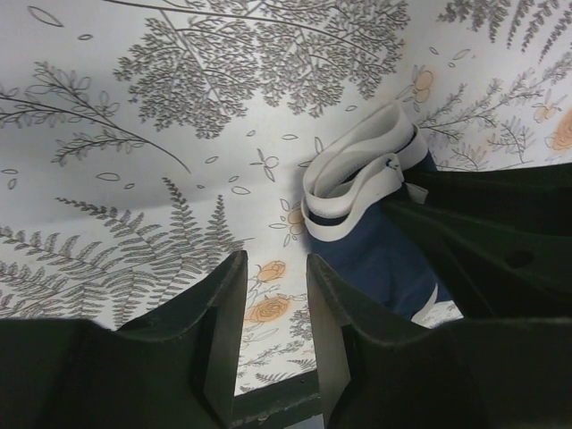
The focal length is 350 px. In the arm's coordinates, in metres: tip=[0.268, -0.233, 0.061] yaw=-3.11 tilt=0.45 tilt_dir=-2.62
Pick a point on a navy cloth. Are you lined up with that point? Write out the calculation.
Navy cloth: pixel (374, 258)
Spot straight below the gripper: (243, 204)
Error right in the image: about 0.070 m
Error up in the image: about -0.040 m
Image right, in the arm's axes = (cos(yaw), sin(yaw)) = (cos(-3.11), sin(-3.11)) = (-1.000, -0.032)
Image up, in the arm's axes = (-sin(yaw), cos(yaw)) = (0.032, -1.000)
Move = error right * image right + error up * image up = 0.070 * (-1.000, -0.032) + (-0.040) * (0.032, -1.000) = (-0.071, 0.038) m
Goal = tip + move = (0.268, -0.233) + (-0.071, 0.038) = (0.197, -0.195) m
Distance to move = sqrt((-0.071)^2 + 0.038^2) = 0.081 m
Lined up (within 0.02 m)? 0.081 >= 0.02, so no
